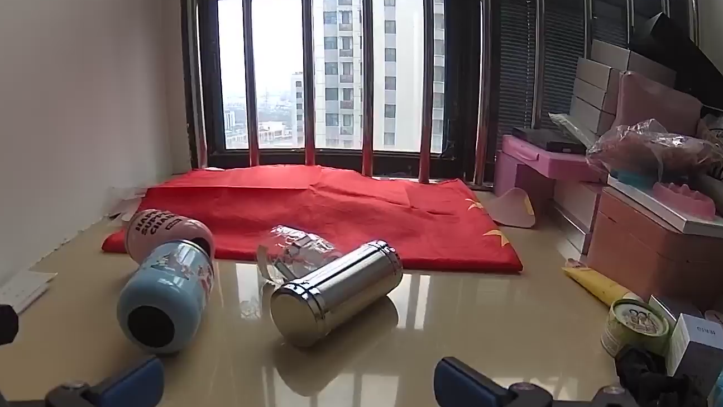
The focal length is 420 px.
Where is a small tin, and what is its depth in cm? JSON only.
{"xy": [163, 301], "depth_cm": 34.5}
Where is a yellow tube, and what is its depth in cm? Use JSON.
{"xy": [607, 290], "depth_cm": 41.6}
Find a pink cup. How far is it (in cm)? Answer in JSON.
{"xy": [151, 227], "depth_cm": 48.9}
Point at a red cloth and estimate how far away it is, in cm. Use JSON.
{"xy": [436, 225], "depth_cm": 65.3}
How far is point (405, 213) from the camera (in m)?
0.663
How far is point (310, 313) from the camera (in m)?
0.360
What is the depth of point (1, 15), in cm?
41.3
